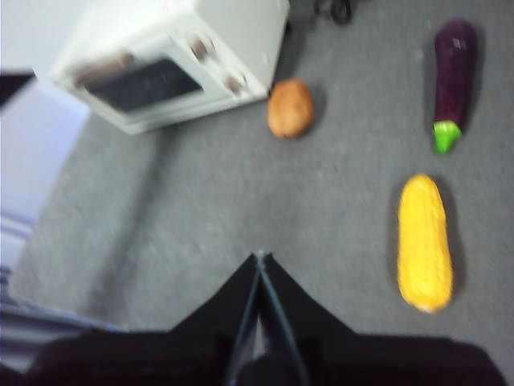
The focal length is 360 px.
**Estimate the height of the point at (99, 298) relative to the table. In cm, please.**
0.0

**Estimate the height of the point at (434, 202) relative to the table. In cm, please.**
3.1

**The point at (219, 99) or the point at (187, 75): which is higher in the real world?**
point at (187, 75)

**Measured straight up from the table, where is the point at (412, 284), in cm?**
3.6

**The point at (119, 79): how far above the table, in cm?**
14.1

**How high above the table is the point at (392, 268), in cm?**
0.0

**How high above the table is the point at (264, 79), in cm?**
4.6

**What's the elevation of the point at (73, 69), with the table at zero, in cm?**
19.0

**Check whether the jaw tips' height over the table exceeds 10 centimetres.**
Yes

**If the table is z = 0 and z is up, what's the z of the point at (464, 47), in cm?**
3.8

